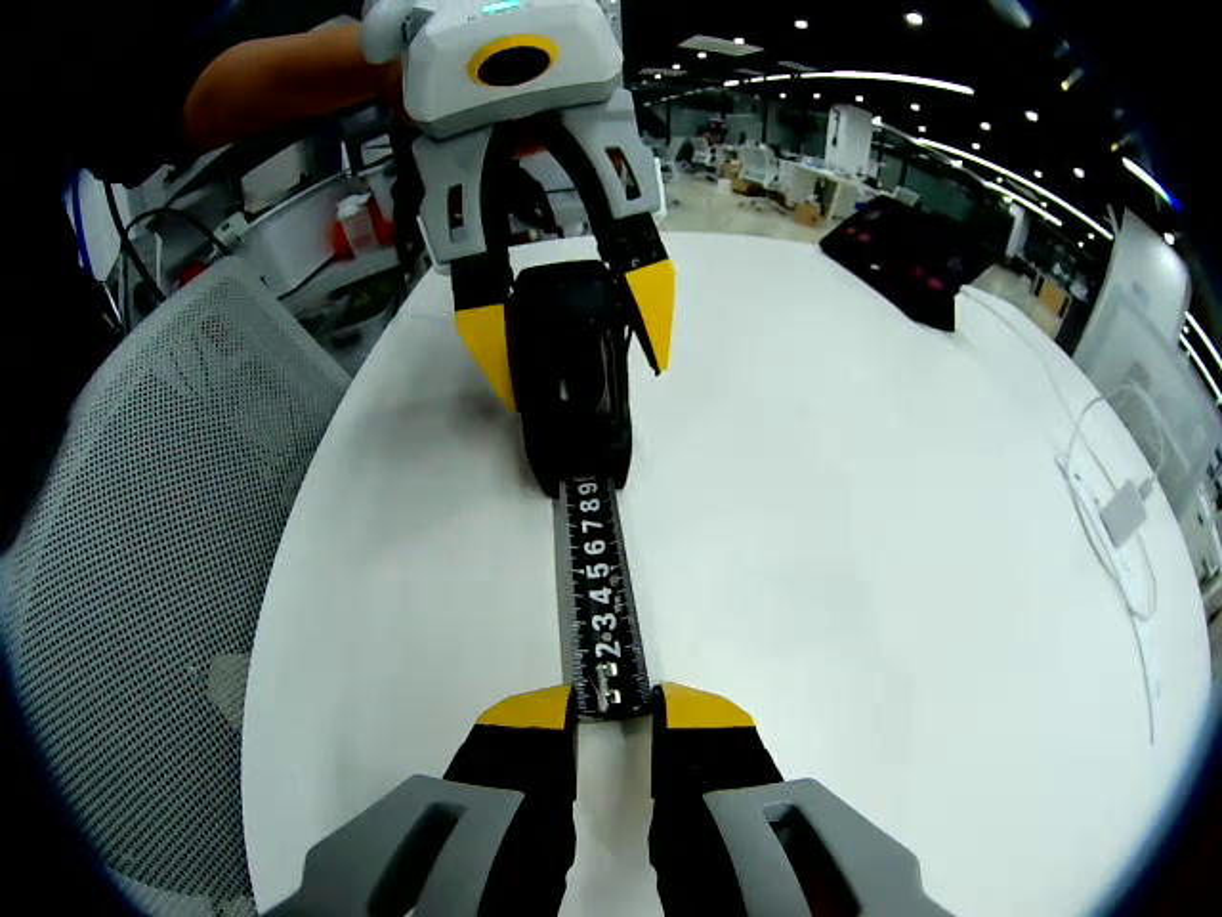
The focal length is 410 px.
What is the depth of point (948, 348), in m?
0.275
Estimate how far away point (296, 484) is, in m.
0.212
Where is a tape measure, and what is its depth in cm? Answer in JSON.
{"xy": [608, 677], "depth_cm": 11.7}
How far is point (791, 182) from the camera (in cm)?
260.8
